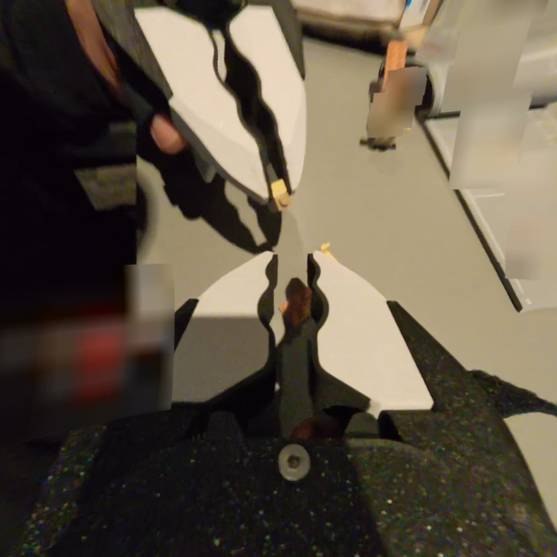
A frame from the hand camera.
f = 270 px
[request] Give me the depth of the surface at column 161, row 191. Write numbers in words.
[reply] twenty-two centimetres
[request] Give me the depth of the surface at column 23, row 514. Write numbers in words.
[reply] thirteen centimetres
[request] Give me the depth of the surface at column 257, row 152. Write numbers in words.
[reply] twelve centimetres
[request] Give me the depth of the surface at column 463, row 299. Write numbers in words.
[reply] eighteen centimetres
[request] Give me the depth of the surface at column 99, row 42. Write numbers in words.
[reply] fifteen centimetres
